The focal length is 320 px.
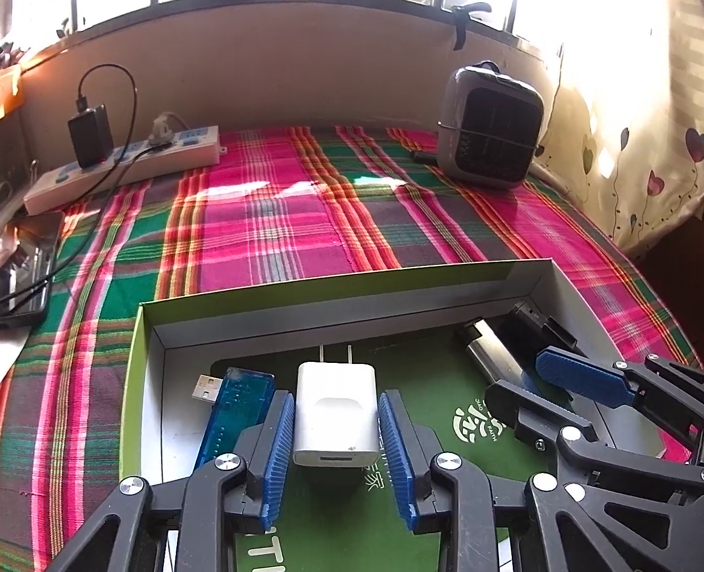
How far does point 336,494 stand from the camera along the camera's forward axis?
0.11m

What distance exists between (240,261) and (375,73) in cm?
38.2

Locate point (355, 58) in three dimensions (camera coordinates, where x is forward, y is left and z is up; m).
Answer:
(0.388, -0.010, 0.332)

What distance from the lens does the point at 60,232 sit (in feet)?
0.67

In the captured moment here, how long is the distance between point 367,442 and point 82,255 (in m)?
0.25

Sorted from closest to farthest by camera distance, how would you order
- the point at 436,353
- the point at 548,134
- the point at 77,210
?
1. the point at 436,353
2. the point at 77,210
3. the point at 548,134

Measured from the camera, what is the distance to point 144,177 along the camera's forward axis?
280 mm

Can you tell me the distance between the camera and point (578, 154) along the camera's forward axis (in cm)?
45.7

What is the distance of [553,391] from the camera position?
0.15 metres

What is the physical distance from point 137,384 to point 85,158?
1.051ft

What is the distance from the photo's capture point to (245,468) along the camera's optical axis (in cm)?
7.0

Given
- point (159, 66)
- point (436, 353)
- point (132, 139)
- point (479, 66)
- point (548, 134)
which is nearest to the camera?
point (436, 353)

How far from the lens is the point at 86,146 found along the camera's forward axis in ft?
0.80

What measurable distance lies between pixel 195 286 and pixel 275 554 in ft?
0.50

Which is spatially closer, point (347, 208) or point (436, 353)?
point (436, 353)

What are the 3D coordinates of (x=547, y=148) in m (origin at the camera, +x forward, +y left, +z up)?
(0.490, -0.367, 0.264)

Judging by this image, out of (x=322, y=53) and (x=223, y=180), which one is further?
(x=322, y=53)

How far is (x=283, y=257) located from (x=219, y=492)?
0.16 metres

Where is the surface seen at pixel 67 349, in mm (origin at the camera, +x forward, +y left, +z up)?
(133, 166, -33)

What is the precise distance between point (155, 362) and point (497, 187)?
1.206 ft

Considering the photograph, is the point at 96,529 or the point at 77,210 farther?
the point at 77,210

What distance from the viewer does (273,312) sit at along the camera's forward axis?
14.9 centimetres

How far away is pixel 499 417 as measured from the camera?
0.13 m
